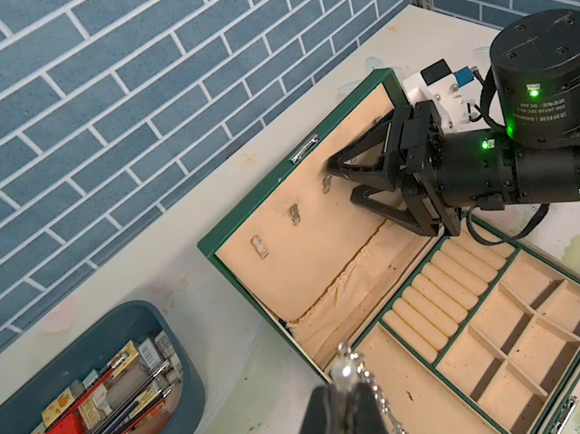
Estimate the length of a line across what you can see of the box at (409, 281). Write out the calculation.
Real size ≈ 30.7 cm
Edges: (285, 157), (558, 429)
Size in the image = √((558 - 285)² + (429 - 157)²) = 385 px
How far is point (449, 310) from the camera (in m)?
0.399
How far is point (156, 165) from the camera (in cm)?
62.6
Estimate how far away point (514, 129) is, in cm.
25.1
